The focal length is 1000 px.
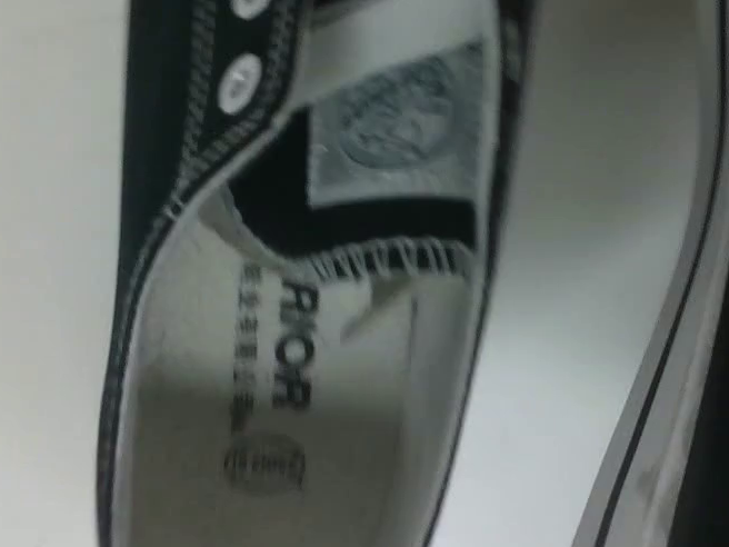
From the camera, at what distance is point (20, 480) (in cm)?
24.8

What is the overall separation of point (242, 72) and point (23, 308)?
10.6 cm

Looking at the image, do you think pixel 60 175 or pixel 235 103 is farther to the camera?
pixel 60 175

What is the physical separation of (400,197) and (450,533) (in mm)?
122

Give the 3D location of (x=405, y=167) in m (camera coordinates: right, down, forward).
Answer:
(0.007, -0.018, 0.165)

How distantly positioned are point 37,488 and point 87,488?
0.011m

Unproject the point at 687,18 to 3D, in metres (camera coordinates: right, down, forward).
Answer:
(0.086, -0.068, 0.259)

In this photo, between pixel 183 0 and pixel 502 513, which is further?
pixel 502 513

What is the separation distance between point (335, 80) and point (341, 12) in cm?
1.1

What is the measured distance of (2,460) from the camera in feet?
0.811

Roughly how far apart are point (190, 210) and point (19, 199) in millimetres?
83

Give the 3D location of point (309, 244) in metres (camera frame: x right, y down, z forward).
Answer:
(-0.009, -0.005, 0.175)

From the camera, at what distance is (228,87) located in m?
0.173

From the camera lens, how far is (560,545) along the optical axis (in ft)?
0.855

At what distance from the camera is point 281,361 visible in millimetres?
233

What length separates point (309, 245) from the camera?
175 mm

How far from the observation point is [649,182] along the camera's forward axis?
0.852 feet

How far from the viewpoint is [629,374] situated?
0.262 meters

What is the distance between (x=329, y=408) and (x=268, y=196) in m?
0.073

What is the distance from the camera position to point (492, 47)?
166mm

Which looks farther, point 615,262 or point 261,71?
point 615,262
